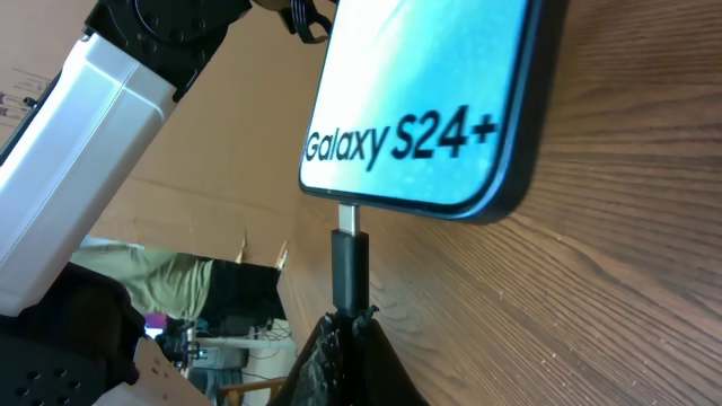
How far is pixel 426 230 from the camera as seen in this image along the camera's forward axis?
17.27 inches

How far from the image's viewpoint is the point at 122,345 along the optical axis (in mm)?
283

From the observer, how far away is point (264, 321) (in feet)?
10.687

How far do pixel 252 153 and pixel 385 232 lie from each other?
1.390 ft

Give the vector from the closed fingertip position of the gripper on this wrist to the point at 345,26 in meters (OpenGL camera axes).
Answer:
(-0.003, 0.084, -0.008)

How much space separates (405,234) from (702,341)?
1.002ft

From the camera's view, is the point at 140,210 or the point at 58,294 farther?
the point at 140,210

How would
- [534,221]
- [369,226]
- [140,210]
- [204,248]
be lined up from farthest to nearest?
[204,248]
[140,210]
[369,226]
[534,221]

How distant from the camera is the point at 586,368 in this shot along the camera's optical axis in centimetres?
25.0

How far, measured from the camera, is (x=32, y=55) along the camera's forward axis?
0.607 meters

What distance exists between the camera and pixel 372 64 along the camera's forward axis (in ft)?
0.280

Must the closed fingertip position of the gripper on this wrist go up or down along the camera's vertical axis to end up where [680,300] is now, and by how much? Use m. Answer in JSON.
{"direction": "down", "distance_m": 0.023}

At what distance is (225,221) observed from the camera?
0.829 meters

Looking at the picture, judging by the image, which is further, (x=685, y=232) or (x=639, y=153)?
(x=639, y=153)

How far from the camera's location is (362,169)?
80 millimetres

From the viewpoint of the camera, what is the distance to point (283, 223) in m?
0.898

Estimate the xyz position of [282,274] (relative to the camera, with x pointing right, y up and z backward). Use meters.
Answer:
(-0.187, -0.181, -0.909)

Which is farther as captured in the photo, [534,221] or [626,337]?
[534,221]

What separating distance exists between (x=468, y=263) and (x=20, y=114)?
76.6 cm

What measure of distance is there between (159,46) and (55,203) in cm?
11.0

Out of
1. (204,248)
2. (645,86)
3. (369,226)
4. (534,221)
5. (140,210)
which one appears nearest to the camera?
(645,86)

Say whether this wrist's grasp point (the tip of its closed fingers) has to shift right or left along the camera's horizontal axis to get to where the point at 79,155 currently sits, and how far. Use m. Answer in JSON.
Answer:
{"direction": "left", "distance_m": 0.158}

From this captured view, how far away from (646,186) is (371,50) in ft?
0.806

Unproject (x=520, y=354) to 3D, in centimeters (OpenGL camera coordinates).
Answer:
(13.2, -12.4, -29.5)

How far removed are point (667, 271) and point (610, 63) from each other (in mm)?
161

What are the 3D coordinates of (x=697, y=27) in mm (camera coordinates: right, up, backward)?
(221, 113, -237)

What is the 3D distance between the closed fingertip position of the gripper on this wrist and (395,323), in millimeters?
381
